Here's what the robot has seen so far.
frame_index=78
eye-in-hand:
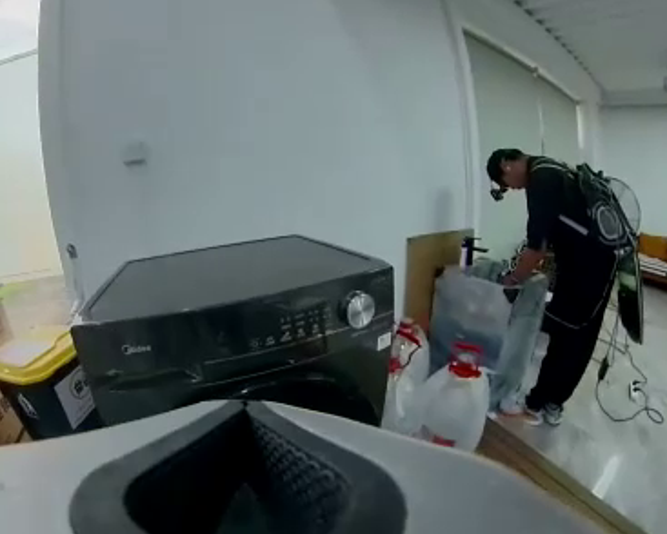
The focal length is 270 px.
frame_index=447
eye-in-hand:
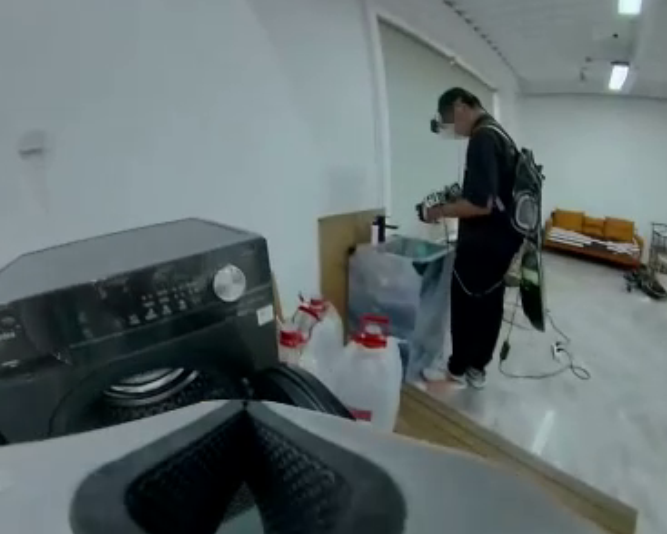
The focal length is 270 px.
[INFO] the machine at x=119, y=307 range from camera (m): 0.321
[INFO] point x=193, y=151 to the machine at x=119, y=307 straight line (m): 0.916
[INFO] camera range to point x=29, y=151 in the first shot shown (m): 0.700
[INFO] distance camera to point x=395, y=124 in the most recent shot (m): 2.150
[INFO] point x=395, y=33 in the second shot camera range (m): 2.039
